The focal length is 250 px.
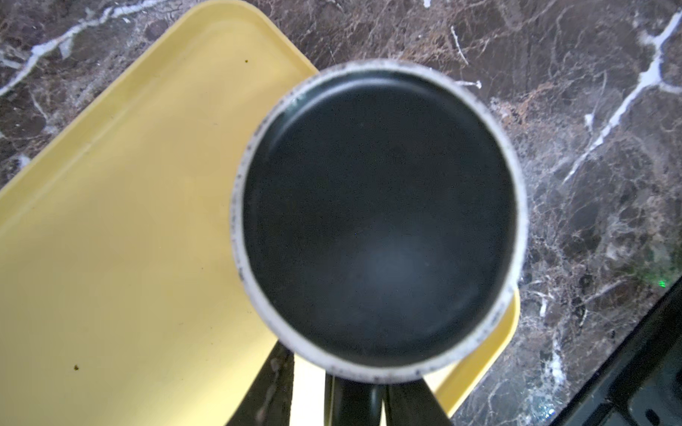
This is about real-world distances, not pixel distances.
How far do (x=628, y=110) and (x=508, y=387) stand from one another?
20.1 centimetres

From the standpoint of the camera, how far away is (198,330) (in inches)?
6.07

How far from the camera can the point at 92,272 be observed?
151 millimetres

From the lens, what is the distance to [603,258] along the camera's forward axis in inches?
6.90

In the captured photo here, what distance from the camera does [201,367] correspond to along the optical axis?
153 millimetres

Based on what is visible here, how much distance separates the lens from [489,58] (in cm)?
17.7

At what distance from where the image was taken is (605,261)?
175 millimetres

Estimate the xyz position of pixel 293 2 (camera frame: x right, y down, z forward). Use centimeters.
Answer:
(-3.3, -13.6, 17.0)

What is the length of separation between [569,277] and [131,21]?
336 mm

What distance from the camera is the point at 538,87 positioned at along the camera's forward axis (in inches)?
7.02

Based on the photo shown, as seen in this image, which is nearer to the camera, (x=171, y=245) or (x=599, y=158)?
(x=171, y=245)

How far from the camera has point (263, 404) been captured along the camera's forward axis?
2.49 inches

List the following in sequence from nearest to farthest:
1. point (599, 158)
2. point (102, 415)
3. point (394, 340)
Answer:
point (394, 340) < point (102, 415) < point (599, 158)

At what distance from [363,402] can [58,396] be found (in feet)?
0.641

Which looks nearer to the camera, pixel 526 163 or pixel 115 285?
pixel 115 285

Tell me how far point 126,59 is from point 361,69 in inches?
7.26

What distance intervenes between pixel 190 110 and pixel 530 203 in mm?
233

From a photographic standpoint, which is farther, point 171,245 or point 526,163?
point 526,163

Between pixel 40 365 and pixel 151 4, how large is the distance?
0.223 meters

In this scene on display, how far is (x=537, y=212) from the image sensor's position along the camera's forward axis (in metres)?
0.174

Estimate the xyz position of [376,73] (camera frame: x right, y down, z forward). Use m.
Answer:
(0.010, -0.036, 0.069)

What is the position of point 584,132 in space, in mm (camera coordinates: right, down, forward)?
(172, -53, 179)

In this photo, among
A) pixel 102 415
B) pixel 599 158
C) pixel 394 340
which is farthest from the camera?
pixel 599 158
